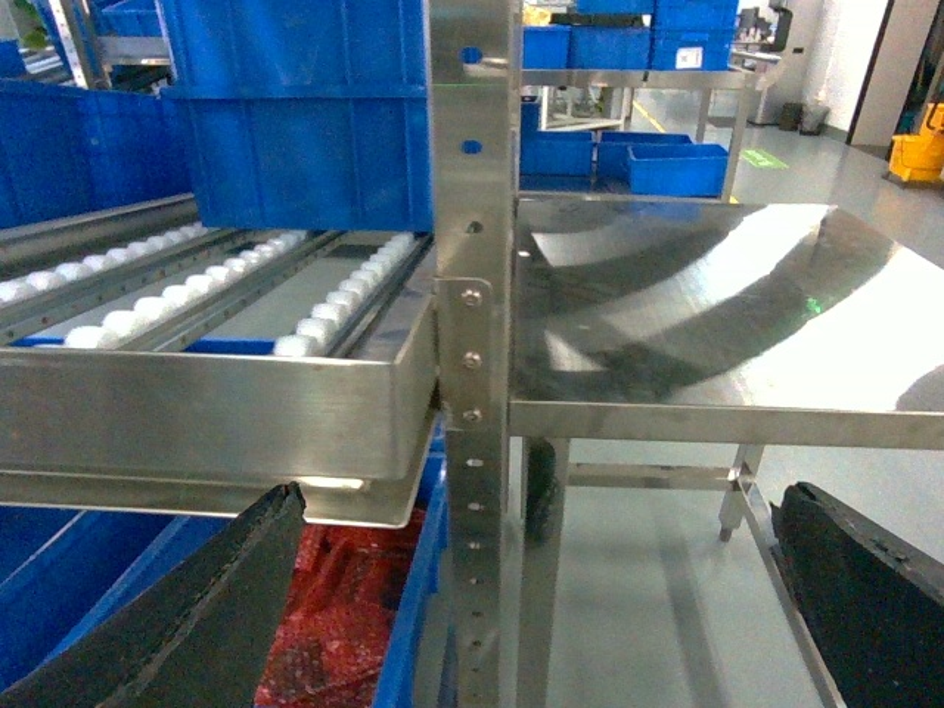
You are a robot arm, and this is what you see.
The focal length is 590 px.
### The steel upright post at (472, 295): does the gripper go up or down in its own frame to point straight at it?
down

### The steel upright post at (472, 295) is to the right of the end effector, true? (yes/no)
No.

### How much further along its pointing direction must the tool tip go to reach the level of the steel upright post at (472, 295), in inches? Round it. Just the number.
12

